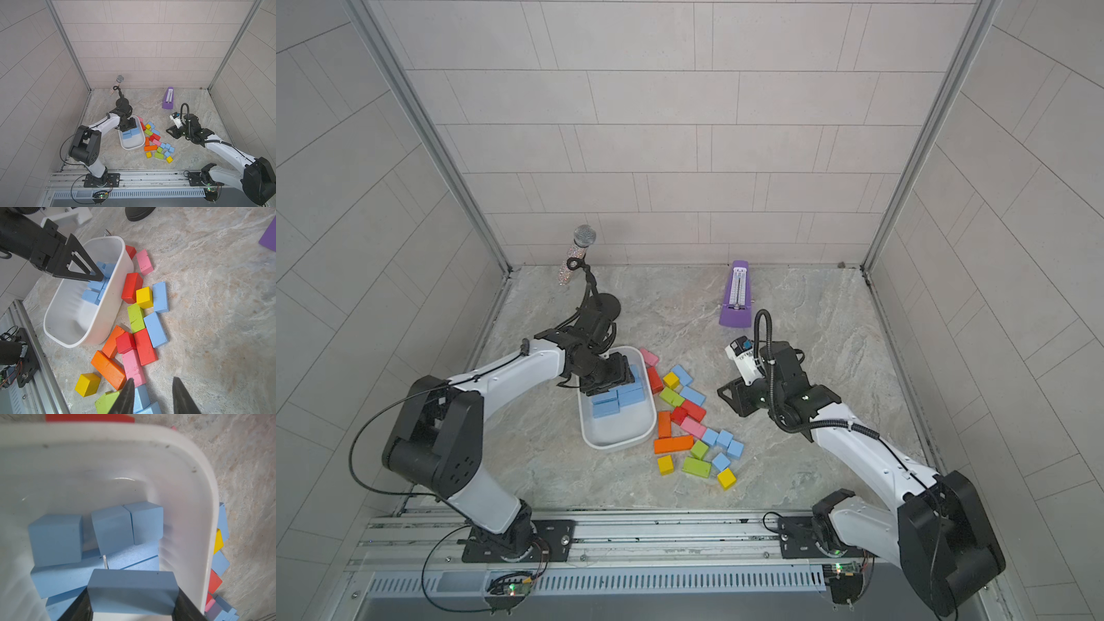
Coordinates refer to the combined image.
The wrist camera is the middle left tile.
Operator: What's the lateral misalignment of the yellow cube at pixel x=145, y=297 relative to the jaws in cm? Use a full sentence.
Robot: To line the gripper up with the yellow cube at pixel x=145, y=297, it needs to move 1.9cm to the left.
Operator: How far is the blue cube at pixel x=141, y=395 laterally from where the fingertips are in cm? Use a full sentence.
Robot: Measured sideways from the fingers, the position of the blue cube at pixel x=141, y=395 is 2.0cm to the left.
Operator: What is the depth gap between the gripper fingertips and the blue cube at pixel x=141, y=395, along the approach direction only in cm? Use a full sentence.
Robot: Projected onto the approach axis, the distance from the fingertips to the blue cube at pixel x=141, y=395 comes to 5.3cm.
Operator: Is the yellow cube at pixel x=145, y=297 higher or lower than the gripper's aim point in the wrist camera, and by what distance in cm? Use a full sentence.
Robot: The gripper-frame vertical offset from the gripper line to the yellow cube at pixel x=145, y=297 comes out to 1.5cm up.
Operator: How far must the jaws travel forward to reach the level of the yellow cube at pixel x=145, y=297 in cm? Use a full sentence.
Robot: Along where the gripper points, the separation between its tips and the yellow cube at pixel x=145, y=297 is 16.4cm.
